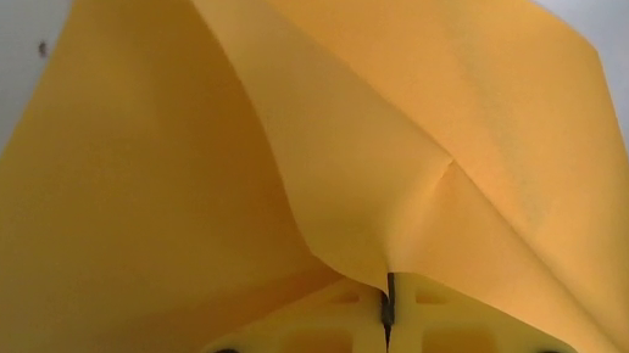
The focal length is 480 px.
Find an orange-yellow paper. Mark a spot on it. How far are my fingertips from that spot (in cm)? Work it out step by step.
Where the fingertips would meet: at (388, 297), depth: about 9.4 cm
Orange-yellow paper: at (284, 85), depth: about 8.6 cm
Ahead = object depth - fingertip depth = 8.6 - 9.4 = -0.8 cm
Right of the fingertips: about -1.9 cm
Down from the fingertips: about -4.1 cm
Straight-line distance = sqrt(ahead^2 + right^2 + down^2) = sqrt((-0.8)^2 + (-1.9)^2 + (-4.1)^2) = 4.6 cm
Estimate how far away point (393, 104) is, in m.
0.095
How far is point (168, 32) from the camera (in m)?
0.078
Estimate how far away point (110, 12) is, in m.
0.076
